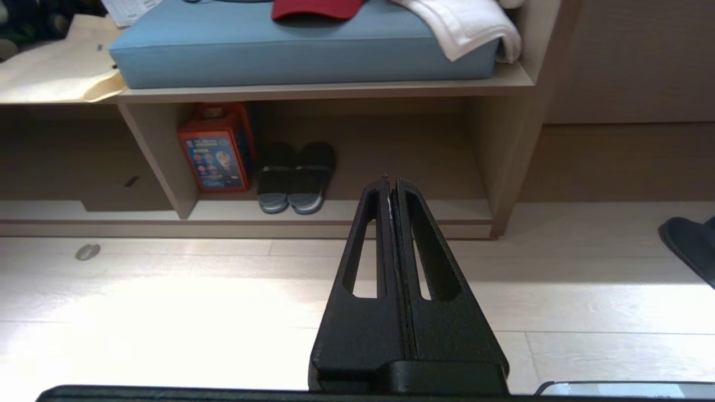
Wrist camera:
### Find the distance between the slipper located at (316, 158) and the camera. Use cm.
104.8 cm.

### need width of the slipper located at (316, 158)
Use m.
0.097 m.

